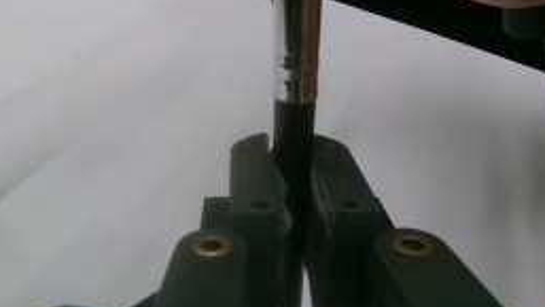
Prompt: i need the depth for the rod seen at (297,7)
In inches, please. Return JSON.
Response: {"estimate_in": 3.1}

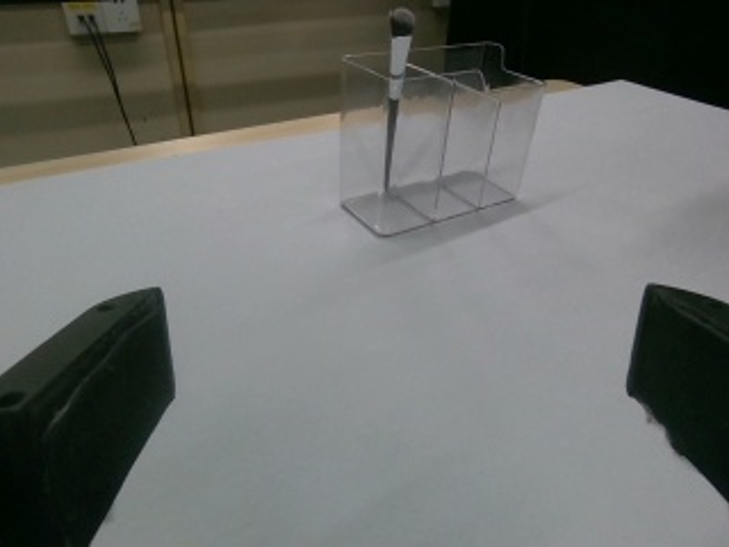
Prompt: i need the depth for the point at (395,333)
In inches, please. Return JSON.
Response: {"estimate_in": 9.9}

